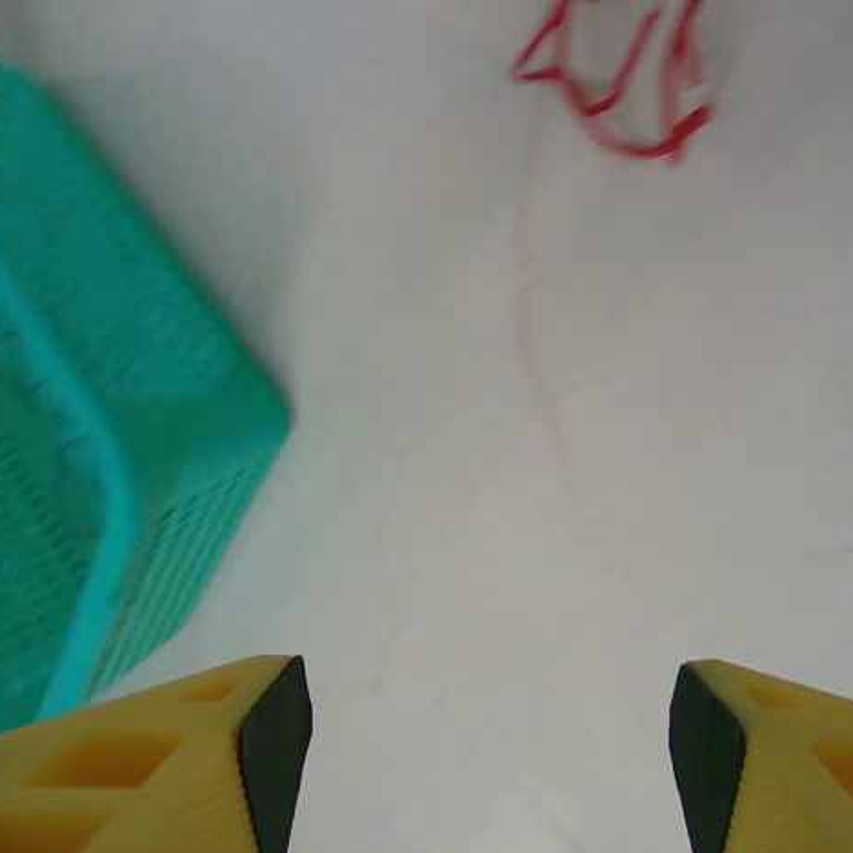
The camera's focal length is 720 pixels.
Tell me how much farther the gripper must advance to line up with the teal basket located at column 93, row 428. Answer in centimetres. Around 13.4 centimetres to go.
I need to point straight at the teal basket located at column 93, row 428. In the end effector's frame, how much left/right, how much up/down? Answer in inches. Go 5.0 inches to the left and 1.1 inches down.
